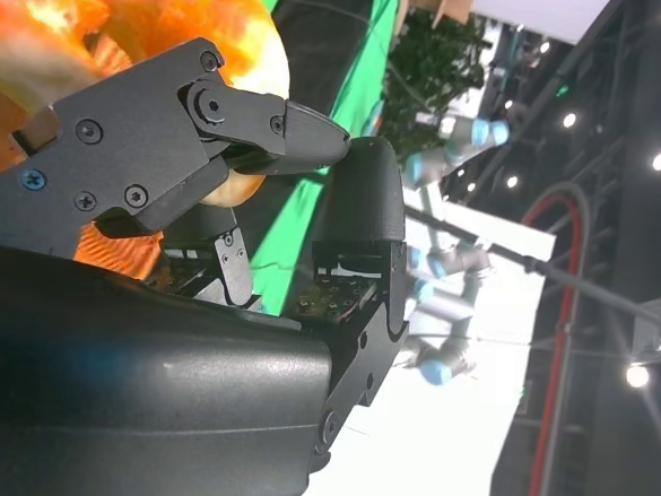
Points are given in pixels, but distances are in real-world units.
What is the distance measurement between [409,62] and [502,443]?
331.3 centimetres

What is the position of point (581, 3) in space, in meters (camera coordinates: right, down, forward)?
(1.359, -1.324, 2.305)

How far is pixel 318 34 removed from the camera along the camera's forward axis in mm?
1009

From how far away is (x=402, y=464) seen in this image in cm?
179.1

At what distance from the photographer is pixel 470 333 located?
1.672m

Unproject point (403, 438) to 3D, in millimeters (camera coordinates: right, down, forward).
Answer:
(305, 793, 1828)

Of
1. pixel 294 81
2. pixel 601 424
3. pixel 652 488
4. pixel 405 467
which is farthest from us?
pixel 601 424

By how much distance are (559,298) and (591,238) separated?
0.619 m

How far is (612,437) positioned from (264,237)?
3.301 m

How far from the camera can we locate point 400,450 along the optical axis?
181.1cm

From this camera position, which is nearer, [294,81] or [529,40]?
[294,81]

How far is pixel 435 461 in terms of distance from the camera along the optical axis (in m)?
1.812

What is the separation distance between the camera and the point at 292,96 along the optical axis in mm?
955

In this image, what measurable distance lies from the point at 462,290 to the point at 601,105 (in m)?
3.585

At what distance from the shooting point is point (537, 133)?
4730 millimetres

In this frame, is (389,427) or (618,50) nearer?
(389,427)

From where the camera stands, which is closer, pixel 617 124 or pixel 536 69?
pixel 617 124

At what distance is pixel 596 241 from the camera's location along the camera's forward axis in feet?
12.362

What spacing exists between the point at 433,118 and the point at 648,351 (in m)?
2.562

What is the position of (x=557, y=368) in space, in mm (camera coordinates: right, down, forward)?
(1891, 1007, 3619)

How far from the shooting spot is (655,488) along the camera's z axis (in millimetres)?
2602

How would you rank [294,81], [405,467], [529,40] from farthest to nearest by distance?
1. [529,40]
2. [405,467]
3. [294,81]

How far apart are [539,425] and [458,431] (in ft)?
8.806
